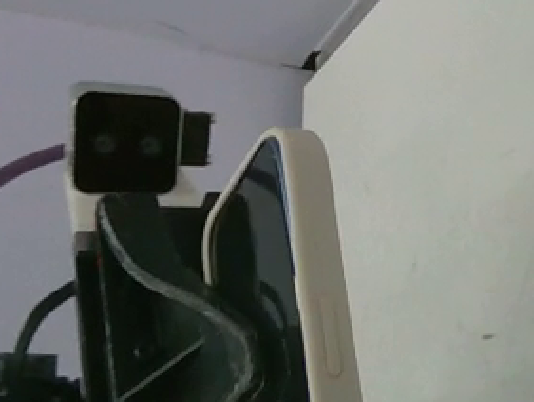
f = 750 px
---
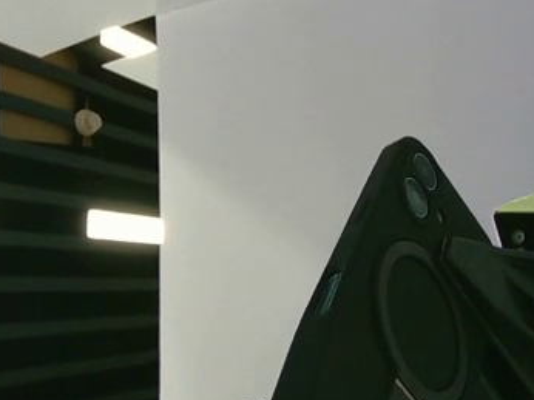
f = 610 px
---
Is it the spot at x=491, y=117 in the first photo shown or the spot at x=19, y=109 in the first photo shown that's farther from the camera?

the spot at x=19, y=109 in the first photo shown

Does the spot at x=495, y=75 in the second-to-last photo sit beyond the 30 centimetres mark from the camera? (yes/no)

yes

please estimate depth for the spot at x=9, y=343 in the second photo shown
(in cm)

237.9 centimetres

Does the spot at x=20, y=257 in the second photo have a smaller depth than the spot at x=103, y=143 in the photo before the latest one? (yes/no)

no

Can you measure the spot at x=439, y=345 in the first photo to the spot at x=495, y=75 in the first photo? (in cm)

18.9 centimetres

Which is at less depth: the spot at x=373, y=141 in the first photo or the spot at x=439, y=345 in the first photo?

the spot at x=439, y=345 in the first photo

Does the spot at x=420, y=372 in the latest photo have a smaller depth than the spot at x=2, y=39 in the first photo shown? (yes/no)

yes

